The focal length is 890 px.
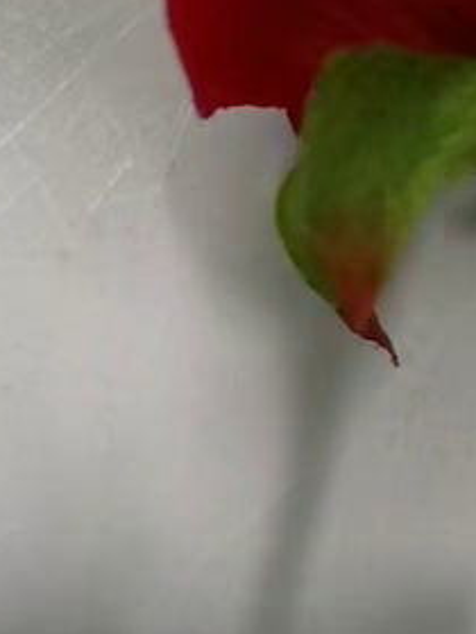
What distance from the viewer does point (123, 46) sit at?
0.280ft

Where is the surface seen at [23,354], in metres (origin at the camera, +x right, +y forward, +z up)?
(-0.022, 0.094, -0.004)

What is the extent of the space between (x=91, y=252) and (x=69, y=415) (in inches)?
0.71

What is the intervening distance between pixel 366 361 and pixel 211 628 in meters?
0.038

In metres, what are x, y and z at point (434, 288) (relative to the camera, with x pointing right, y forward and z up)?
(0.022, 0.099, 0.003)

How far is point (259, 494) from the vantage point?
0.343 feet

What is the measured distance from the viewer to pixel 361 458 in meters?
0.105

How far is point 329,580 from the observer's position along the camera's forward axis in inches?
4.35

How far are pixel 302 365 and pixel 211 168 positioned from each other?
0.97 inches

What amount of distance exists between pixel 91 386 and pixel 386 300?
33 millimetres

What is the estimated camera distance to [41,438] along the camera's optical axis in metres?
0.098

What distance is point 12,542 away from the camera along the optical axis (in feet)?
0.333

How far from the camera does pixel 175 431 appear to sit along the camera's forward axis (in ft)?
0.329

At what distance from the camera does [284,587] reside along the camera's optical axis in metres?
0.110

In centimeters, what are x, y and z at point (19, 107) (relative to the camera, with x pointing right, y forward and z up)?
(-2.1, 8.6, 2.0)

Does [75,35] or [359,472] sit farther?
[359,472]

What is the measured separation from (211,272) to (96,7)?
29mm

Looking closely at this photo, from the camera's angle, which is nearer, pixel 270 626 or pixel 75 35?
pixel 75 35

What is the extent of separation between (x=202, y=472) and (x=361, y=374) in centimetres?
2.1

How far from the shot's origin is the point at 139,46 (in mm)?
85
